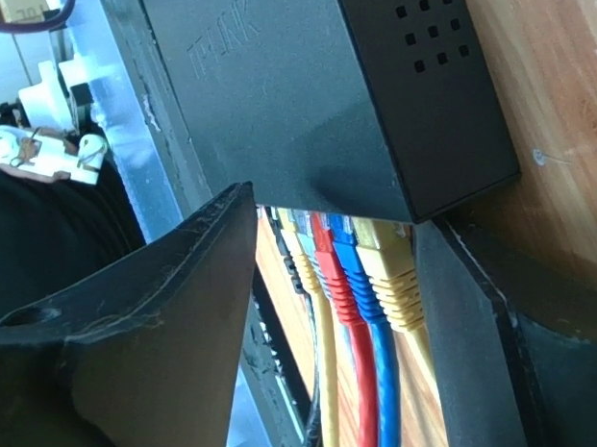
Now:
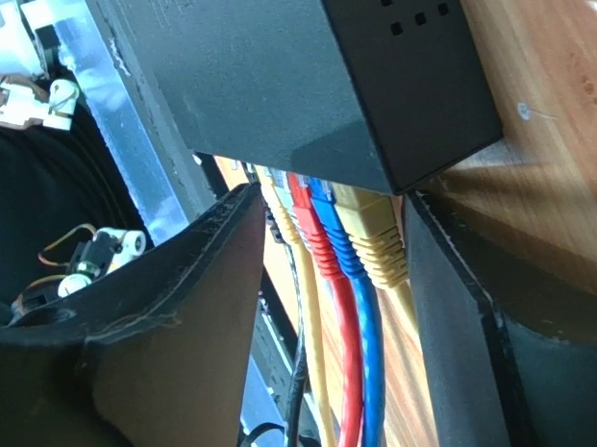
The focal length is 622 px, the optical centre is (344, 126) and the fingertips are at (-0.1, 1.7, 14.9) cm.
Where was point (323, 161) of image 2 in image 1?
[346, 195]
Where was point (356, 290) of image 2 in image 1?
[374, 336]
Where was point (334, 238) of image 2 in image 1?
[354, 282]
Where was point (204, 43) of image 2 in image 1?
[237, 89]
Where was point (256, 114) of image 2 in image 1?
[283, 156]
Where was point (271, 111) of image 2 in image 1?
[298, 150]
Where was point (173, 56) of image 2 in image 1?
[206, 105]
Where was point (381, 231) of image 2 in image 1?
[401, 272]
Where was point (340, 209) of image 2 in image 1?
[362, 250]
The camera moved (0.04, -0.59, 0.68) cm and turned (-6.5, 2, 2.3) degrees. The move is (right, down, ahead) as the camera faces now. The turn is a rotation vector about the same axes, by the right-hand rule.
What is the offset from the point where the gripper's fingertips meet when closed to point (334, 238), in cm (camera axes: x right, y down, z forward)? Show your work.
Match in image 1: (354, 282)
Lens distortion: small
With the camera's turn undone = (354, 282) rotated by (6.5, -2, -2.3) degrees = (337, 209)
Shift in y = 209 − 238 = -29 px
Pixels from centre = 209 − 126 = 83 px
Depth = (focal length × move down − pixels from centre × move ahead) ÷ shift = (622 × (-0.59) − 83 × 0.68) ÷ (-29) = (-366.98 − 56.44) ÷ (-29) = -423.42 ÷ (-29) = 14.6 cm
Right of the camera = (x − centre x) × depth ÷ focal length = (334 − 344) × 14.6 ÷ 622 = -0.2 cm
Down from the camera = (y − centre y) × depth ÷ focal length = (238 − 126) × 14.6 ÷ 622 = 2.6 cm
Offset = (right, down, depth) − fingertips = (-0.2, 2.6, 14.6) − (-0.1, 1.7, 14.9) = (-0.1, 0.9, -0.3) cm
Between the fingers? yes
